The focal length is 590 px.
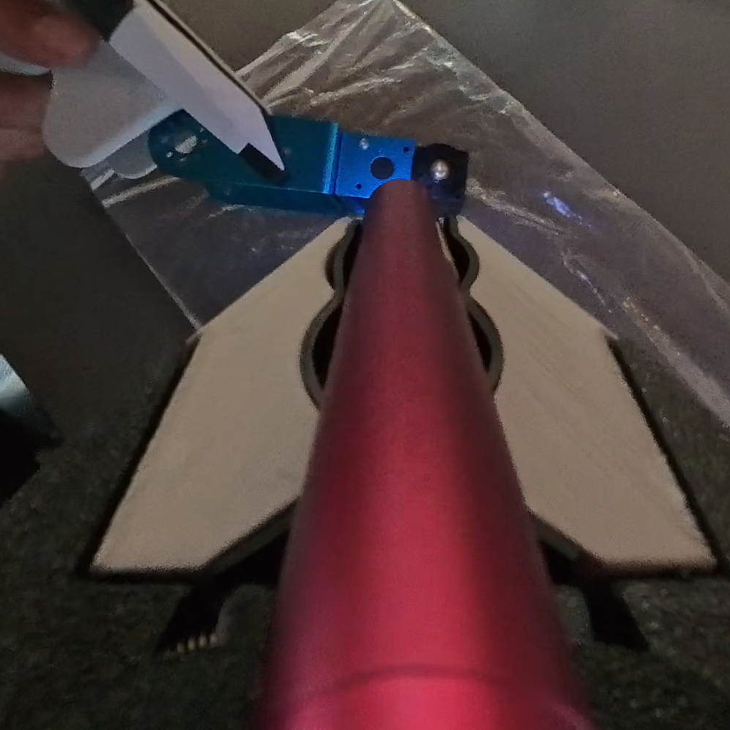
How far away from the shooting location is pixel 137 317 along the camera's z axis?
0.835 feet

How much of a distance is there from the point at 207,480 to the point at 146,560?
11mm

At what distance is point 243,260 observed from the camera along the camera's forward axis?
0.254 m

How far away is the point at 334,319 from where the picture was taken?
10.0cm

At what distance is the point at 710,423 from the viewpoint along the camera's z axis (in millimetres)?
79

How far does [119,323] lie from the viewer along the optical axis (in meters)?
0.255

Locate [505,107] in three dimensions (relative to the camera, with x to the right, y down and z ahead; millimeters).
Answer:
(65, -121, 257)

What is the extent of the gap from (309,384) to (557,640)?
0.050 meters

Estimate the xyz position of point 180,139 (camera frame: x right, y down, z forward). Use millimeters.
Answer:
(-63, -79, 198)

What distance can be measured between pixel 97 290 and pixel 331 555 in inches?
9.55

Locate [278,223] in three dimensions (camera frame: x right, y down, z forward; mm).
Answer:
(-38, -64, 257)

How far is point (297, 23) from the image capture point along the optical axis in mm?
283

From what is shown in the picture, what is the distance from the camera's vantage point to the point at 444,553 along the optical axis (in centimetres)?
4.9

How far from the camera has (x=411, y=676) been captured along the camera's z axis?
0.140ft

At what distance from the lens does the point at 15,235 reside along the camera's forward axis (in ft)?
0.891
